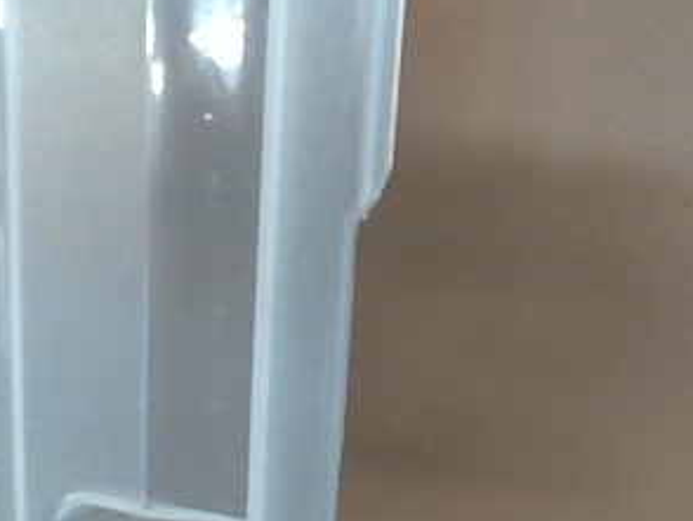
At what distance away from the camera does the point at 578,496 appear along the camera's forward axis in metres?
0.303

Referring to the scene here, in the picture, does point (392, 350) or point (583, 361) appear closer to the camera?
point (583, 361)

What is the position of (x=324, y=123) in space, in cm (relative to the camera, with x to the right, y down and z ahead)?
(-0.3, -2.4, 16.7)

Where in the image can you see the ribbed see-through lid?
(302, 265)

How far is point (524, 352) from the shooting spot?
30.5 centimetres

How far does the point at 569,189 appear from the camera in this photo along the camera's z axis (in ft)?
0.964

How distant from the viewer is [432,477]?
322mm

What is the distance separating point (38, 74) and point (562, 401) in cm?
19.7

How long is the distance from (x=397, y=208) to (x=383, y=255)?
1.7 centimetres

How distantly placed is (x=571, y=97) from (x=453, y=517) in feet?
0.495

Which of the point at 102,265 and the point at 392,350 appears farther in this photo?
the point at 392,350

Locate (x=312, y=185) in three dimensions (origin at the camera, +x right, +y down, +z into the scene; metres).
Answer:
(-0.006, -0.013, 0.167)

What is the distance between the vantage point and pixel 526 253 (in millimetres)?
301

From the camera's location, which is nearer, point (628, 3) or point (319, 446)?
point (319, 446)

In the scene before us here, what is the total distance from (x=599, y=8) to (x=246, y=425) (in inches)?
6.68

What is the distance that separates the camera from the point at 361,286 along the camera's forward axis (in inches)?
12.73

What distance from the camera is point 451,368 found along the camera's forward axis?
1.032 ft

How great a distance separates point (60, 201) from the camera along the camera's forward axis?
0.299 metres
